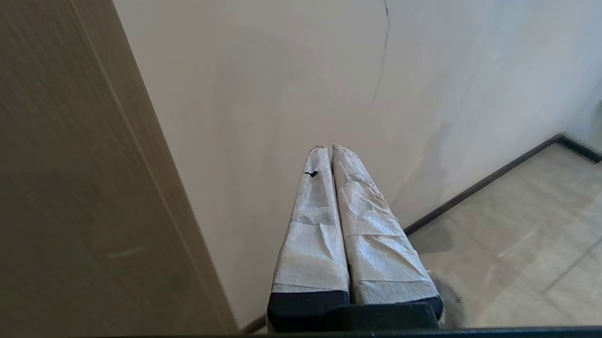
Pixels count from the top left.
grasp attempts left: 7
Input: Give the depth of the brown wooden panel near (64, 162) relative to the camera.
Output: 0.173 m
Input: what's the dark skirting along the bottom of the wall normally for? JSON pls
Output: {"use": "covering and protecting the joint between wall and floor"}
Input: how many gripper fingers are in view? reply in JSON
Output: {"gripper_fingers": 2}
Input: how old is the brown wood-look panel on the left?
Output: Can't tell its age from the photo.
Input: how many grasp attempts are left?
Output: 7 attempts left
